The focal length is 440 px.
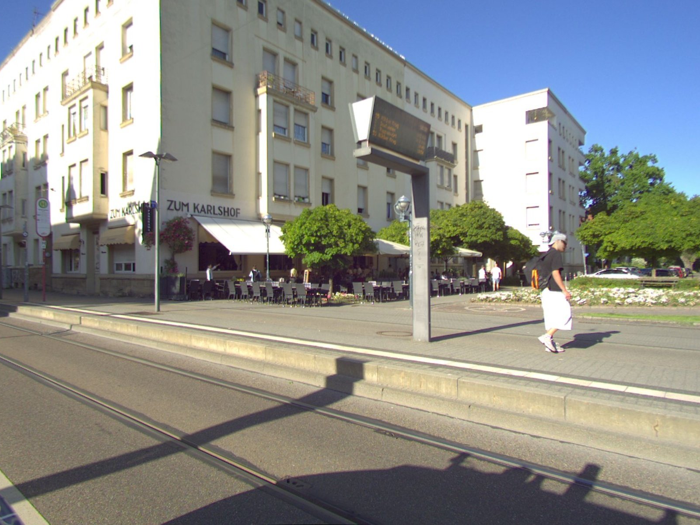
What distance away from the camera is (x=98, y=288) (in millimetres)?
24186

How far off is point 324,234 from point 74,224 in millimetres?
16424

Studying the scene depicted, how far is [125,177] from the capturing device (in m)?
21.8

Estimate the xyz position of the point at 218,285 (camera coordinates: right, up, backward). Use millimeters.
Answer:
(-6071, -1054, -19807)

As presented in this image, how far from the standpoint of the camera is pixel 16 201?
30415mm

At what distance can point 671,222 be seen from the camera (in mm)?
28055

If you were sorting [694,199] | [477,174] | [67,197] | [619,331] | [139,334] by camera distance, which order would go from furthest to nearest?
[477,174], [694,199], [67,197], [619,331], [139,334]

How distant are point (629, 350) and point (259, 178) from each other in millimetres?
20452

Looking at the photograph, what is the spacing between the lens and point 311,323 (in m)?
10.1

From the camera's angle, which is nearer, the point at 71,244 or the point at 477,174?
the point at 71,244

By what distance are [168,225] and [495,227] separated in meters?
21.5

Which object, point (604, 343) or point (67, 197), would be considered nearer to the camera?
point (604, 343)

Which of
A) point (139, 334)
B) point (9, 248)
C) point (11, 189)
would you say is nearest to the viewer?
point (139, 334)

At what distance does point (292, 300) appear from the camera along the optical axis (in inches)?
765

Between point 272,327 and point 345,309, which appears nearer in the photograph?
point 272,327

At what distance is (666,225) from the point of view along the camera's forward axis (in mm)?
27801

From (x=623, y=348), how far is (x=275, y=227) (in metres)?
19.6

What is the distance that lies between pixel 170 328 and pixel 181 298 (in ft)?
33.5

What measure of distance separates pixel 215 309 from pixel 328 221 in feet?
20.8

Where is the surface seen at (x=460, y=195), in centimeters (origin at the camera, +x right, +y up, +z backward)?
(1125, 671, -4598)

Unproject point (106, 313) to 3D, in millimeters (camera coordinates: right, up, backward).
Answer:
(-6880, -1416, -11892)

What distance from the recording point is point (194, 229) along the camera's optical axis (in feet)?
68.2

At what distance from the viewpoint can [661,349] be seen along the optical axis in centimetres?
681
